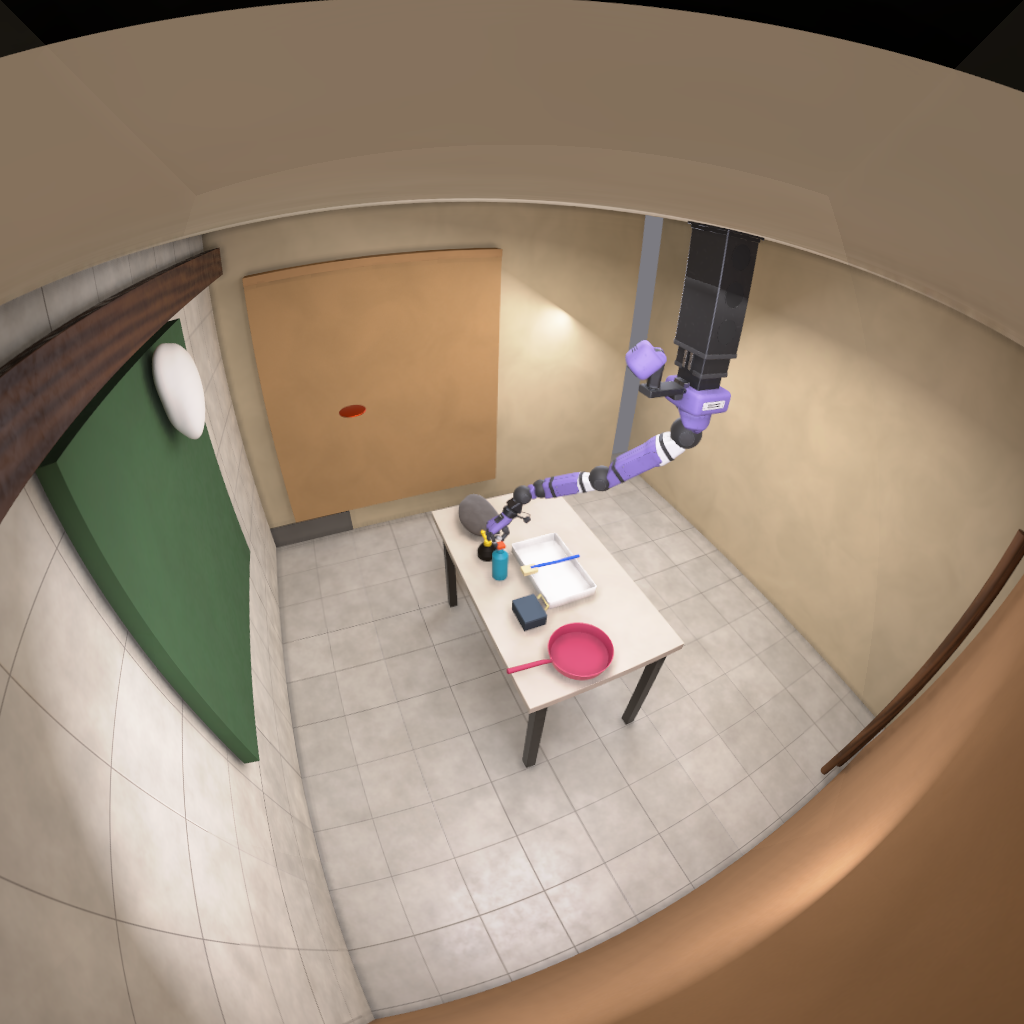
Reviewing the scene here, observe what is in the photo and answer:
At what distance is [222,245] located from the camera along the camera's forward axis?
76.18 inches

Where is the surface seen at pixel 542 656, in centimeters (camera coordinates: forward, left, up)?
(176.6, -11.9, -56.4)

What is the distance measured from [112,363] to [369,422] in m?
2.146

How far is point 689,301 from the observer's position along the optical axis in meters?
1.260

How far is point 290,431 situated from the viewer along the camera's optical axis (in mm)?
2678

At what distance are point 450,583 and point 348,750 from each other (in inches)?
44.72

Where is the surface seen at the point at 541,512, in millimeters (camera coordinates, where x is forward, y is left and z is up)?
(2493, -157, -3)

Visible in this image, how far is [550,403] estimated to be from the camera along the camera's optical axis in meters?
3.494

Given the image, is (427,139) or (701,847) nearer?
(427,139)

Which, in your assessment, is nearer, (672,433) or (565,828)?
(672,433)

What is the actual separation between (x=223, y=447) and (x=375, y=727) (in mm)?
1669

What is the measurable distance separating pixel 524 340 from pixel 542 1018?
337.2cm

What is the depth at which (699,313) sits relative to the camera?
1238 millimetres

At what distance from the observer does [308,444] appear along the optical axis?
2.782m

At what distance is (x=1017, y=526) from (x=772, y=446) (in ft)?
5.423

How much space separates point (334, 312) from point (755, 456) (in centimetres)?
279.8

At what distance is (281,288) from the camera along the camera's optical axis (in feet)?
7.088

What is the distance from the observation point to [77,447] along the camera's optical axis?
2.041ft

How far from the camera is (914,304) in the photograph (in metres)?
1.524

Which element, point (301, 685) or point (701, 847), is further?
point (301, 685)

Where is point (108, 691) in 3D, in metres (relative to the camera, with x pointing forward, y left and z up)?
(0.642, 0.809, -0.360)

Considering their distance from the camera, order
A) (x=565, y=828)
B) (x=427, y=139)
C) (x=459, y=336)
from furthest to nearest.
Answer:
(x=459, y=336), (x=565, y=828), (x=427, y=139)

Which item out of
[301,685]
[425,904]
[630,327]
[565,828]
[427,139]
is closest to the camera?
[427,139]
